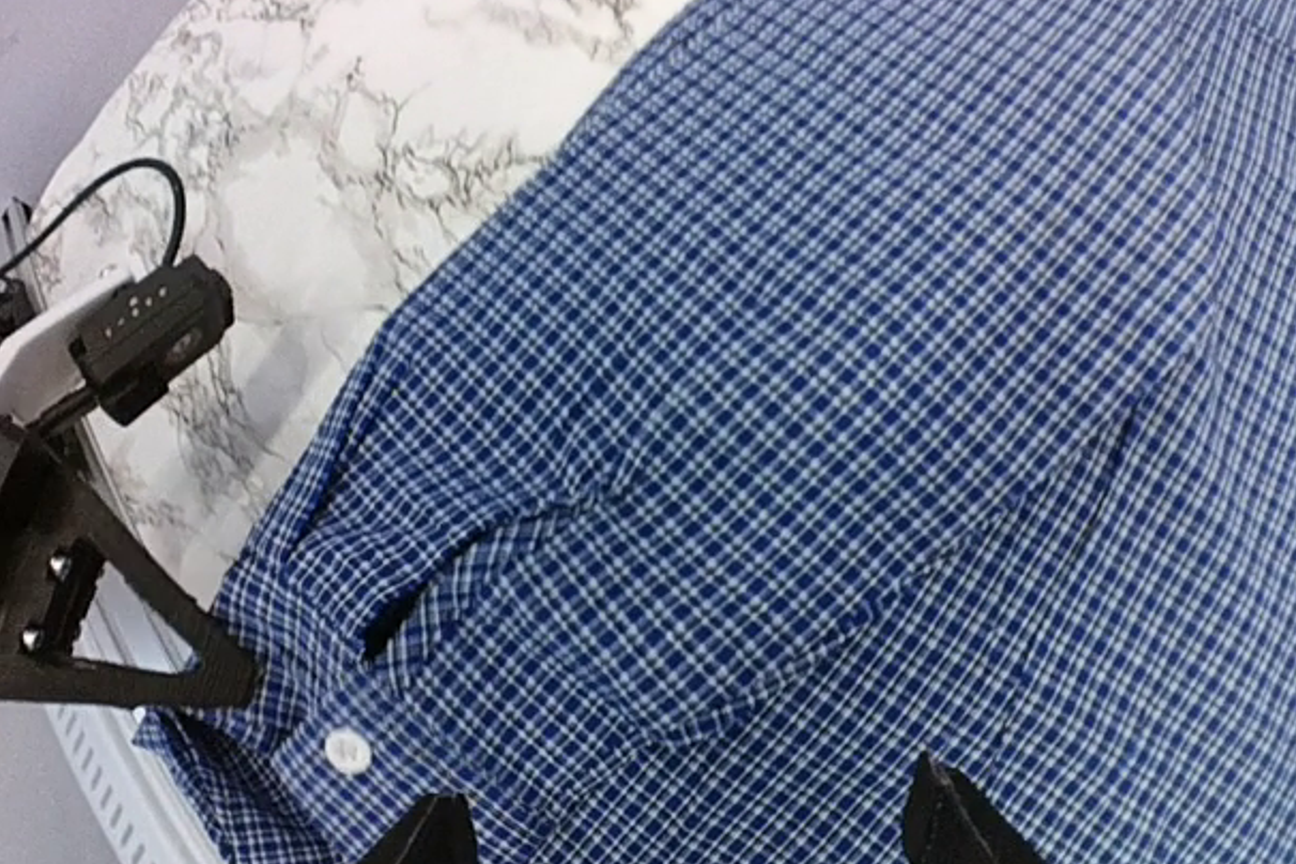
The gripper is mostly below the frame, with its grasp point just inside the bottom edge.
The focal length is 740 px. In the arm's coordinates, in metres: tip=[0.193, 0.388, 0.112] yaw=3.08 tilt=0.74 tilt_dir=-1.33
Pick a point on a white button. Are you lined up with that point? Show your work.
White button: pixel (347, 747)
Going straight down, the gripper lands at: (762, 743)
Error right in the picture ≈ -0.119 m
Error up in the picture ≈ -0.007 m
Picture right, in the arm's axes = (cos(yaw), sin(yaw)) = (cos(3.08), sin(3.08)) = (-0.998, 0.062)
Picture up, in the arm's axes = (-sin(yaw), cos(yaw)) = (-0.062, -0.998)
Move = error right · picture right + error up · picture up = -0.119 · (-0.998, 0.062) + (-0.007) · (-0.062, -0.998) = (0.119, 0.000) m
New position = tip + move = (0.193, 0.388) + (0.119, 0.000) = (0.312, 0.388) m
Length of the move = √(0.119² + 0.000²) = 0.119 m
Lined up (within 0.02 m)? 0.119 ≥ 0.02, so no
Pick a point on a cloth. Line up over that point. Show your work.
Cloth: pixel (888, 405)
Going straight down, the gripper lands at: (762, 743)
Error right in the picture ≈ 0.036 m
Error up in the picture ≈ 0.084 m
Picture right, in the arm's axes = (cos(yaw), sin(yaw)) = (cos(3.08), sin(3.08)) = (-0.998, 0.062)
Picture up, in the arm's axes = (-sin(yaw), cos(yaw)) = (-0.062, -0.998)
Move = error right · picture right + error up · picture up = 0.036 · (-0.998, 0.062) + 0.084 · (-0.062, -0.998) = (-0.041, -0.082) m
New position = tip + move = (0.193, 0.388) + (-0.041, -0.082) = (0.152, 0.306) m
Length of the move = √((-0.041)² + (-0.082)²) = 0.092 m
Already lined up (within 0.02 m)? 0.092 ≥ 0.02, so no
